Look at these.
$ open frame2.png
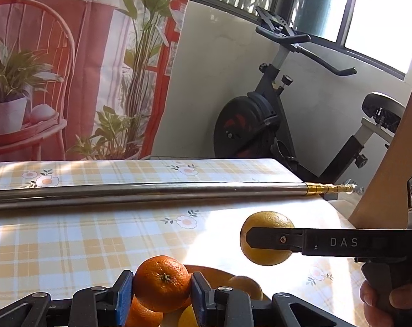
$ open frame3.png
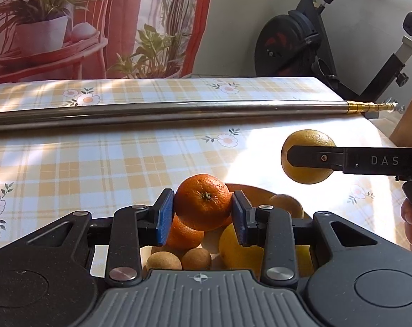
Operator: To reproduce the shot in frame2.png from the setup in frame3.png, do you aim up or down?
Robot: up
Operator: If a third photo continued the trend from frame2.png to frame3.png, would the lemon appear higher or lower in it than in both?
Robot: higher
